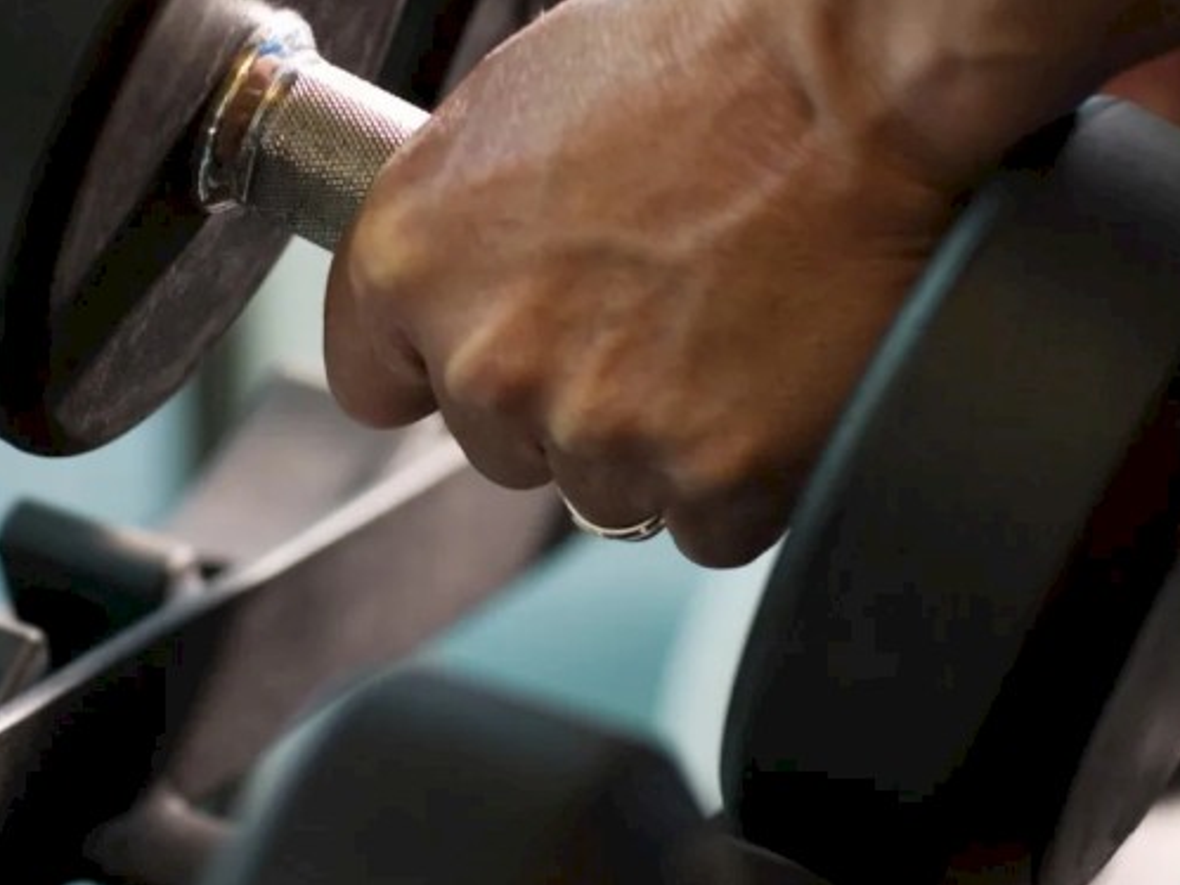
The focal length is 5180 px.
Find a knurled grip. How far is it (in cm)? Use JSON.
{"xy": [299, 136], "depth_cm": 96.7}
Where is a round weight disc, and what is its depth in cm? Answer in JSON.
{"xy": [1041, 526], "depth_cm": 87.6}
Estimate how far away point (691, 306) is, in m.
0.918
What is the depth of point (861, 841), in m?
0.909
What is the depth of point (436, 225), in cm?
94.4
